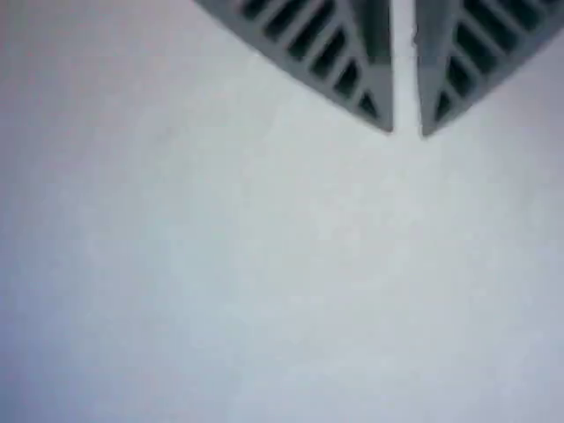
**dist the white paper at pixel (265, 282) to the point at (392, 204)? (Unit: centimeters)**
~7.4 cm

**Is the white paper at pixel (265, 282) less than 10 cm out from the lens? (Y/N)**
N

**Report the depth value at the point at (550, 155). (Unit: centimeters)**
~20.0 cm

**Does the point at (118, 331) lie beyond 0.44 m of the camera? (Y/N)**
N

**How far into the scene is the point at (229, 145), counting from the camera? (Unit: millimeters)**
~227 mm

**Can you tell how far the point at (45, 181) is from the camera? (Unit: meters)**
~0.230 m

